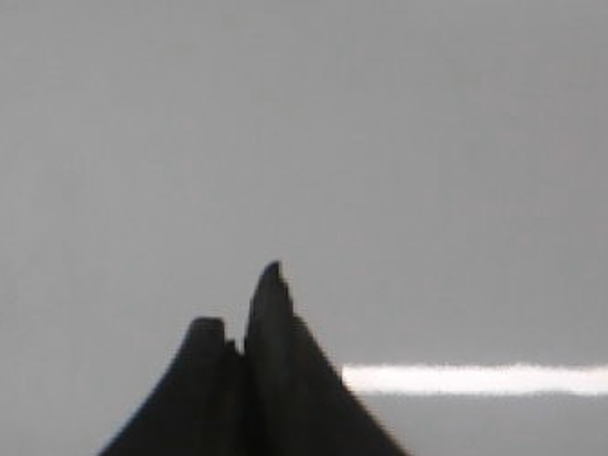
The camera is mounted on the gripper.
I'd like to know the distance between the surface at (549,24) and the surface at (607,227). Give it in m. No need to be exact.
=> 0.11 m
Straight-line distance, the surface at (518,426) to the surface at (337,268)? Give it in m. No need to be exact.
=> 0.12 m
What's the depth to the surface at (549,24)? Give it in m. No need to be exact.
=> 0.49 m
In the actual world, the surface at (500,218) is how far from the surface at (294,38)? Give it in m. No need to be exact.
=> 0.15 m
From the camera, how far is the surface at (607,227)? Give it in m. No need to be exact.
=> 0.47 m
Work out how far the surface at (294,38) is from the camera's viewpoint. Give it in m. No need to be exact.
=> 0.49 m
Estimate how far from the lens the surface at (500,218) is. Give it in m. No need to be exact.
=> 0.47 m
